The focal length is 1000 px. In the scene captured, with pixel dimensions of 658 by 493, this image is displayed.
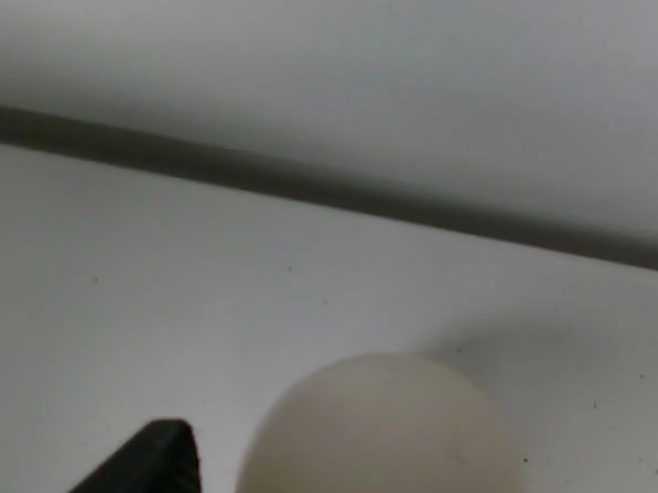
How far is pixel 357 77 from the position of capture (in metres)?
0.169

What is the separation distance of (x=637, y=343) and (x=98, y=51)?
0.107 m

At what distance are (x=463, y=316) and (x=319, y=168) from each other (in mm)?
38

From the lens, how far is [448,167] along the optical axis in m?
0.179

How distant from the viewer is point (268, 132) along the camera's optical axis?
18.2 cm

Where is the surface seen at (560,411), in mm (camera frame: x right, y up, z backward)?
(39, -28, -165)

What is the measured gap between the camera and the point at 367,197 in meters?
0.183

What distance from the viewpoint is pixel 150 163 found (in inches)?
7.25

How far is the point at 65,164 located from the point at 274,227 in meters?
0.039

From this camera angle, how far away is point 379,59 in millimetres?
162

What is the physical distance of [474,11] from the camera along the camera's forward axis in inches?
5.59

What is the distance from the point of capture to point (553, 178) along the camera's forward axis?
17.6cm

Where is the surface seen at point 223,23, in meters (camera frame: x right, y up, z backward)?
(-0.017, 0.036, -0.163)

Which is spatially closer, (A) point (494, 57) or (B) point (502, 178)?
(A) point (494, 57)

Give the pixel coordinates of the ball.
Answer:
(380, 483)

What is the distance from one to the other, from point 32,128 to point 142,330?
0.044m

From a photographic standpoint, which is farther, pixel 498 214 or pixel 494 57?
pixel 498 214
